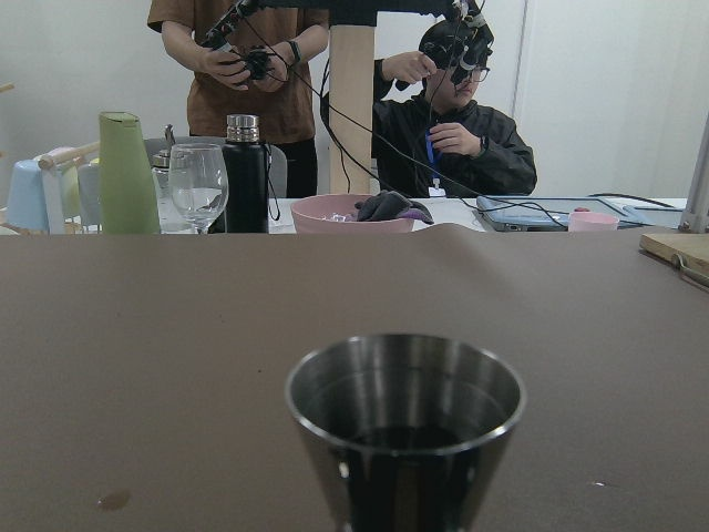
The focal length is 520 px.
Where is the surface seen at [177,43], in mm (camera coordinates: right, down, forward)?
(-477, -605, 1382)

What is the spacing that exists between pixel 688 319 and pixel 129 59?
2.37 meters

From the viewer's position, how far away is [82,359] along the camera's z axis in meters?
0.34

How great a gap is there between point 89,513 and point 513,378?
200 millimetres

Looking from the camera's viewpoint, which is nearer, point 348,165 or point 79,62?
point 348,165

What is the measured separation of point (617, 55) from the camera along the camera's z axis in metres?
2.54

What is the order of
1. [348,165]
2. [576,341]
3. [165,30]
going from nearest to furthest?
1. [576,341]
2. [348,165]
3. [165,30]

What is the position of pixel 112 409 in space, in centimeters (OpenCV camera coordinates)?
(-13.5, 7.8, 28.7)

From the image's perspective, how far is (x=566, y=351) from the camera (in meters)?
0.36

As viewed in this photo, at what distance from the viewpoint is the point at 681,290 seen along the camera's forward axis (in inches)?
18.85

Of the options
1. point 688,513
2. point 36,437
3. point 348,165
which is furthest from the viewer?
point 348,165

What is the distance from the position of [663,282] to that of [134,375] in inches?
18.69

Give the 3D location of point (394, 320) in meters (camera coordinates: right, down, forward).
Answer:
(0.031, 0.041, 0.404)

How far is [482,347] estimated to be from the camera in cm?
36.5

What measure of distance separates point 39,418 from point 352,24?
1041 mm

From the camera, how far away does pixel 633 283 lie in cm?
49.4

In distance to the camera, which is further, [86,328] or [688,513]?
[86,328]

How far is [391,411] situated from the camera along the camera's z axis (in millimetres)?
120

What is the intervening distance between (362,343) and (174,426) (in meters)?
0.19

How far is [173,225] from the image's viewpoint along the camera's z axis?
0.77m

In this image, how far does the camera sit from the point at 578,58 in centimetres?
251.8

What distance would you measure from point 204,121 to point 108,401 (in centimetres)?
134.6
